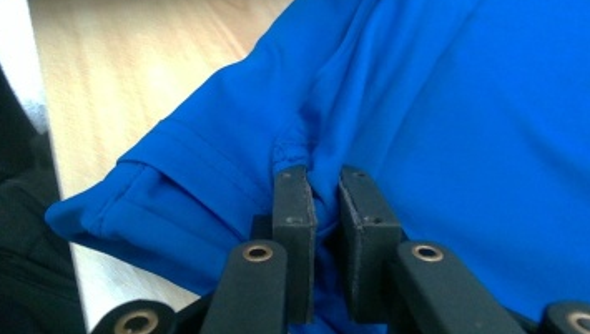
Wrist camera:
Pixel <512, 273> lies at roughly 9cm from the camera.
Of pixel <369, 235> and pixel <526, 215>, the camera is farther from pixel <526, 215>.
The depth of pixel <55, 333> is 18cm.
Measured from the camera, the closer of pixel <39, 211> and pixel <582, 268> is pixel <582, 268>.
